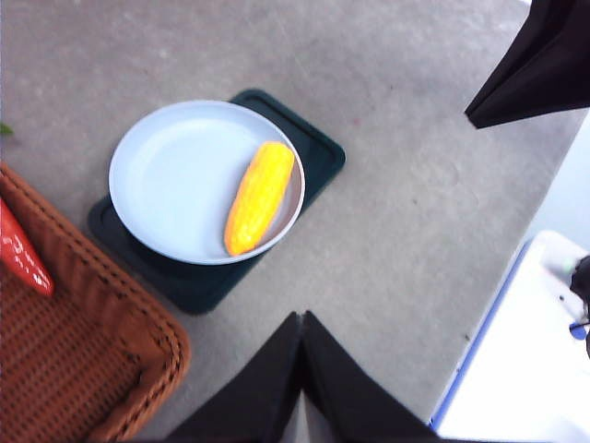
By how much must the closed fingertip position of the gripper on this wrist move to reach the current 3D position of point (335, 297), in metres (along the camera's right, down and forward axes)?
(0.034, 0.050, 0.318)

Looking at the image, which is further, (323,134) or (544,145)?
(544,145)

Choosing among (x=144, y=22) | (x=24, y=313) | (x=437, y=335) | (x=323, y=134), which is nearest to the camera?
(x=24, y=313)

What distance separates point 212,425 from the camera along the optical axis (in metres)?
0.07

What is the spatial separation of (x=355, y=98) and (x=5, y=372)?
0.50 meters

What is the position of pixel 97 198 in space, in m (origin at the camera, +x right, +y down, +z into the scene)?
(-0.221, -0.025, 0.454)

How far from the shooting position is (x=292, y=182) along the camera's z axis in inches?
18.83

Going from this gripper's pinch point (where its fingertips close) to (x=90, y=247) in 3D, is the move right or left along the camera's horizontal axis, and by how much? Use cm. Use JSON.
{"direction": "left", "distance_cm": 18.2}

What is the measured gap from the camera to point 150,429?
14.04 inches

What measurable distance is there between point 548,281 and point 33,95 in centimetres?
65.1

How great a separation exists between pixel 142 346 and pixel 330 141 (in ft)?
1.06

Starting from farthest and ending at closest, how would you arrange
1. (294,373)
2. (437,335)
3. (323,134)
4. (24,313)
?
(323,134) > (437,335) > (24,313) > (294,373)

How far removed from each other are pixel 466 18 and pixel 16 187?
71.5 cm

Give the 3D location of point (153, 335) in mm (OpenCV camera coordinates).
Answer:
(-121, 92, 342)

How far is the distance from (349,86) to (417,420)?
0.58m

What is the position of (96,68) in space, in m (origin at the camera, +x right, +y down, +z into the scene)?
(-0.265, -0.198, 0.543)

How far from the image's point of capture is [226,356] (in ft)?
1.30

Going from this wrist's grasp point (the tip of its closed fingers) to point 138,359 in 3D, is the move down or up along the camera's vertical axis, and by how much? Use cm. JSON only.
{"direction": "down", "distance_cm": 9.1}

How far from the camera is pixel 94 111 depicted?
51.1 centimetres

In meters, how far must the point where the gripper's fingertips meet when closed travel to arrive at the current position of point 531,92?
0.13

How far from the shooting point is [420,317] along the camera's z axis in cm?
44.5

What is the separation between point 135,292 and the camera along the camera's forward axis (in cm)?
34.6

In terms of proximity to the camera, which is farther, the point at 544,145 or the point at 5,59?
the point at 544,145

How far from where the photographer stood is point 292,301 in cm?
43.2

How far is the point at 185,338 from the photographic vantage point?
0.34 meters

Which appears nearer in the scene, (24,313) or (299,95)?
(24,313)

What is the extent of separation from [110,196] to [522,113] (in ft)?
1.33
